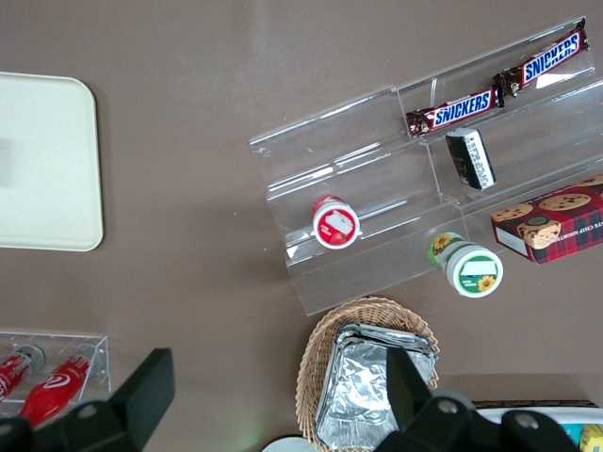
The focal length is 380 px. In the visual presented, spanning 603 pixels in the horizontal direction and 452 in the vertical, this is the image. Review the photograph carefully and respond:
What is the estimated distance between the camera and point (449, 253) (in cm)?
38.8

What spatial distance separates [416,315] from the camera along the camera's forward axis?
24.23 inches

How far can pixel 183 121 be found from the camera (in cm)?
55.6

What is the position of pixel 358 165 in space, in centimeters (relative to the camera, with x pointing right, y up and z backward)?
(7.8, 8.9, -57.2)

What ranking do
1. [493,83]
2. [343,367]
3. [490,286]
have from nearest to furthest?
[490,286], [493,83], [343,367]

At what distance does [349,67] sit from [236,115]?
178 mm

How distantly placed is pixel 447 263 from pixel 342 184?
0.771 feet

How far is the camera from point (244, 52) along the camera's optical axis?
0.534 meters

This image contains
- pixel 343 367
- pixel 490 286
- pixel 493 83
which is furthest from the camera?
pixel 343 367

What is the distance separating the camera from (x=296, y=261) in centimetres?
57.8

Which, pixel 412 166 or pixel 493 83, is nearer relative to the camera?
pixel 493 83

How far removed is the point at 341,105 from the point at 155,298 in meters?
0.434

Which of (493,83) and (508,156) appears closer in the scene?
(493,83)

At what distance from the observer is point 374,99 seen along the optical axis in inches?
21.70

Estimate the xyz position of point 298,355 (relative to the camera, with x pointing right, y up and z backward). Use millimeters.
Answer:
(-16, -233, -657)

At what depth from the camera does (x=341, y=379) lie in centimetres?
56.6

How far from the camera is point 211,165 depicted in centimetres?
57.5

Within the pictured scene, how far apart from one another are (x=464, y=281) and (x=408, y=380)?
0.912 ft

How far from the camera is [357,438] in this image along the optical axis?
0.585m

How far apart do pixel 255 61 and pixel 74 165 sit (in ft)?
1.029

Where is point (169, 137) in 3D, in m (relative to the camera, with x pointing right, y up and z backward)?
(-0.207, 0.128, -0.562)

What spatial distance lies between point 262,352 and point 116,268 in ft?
0.922

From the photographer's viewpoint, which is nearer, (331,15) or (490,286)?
(490,286)
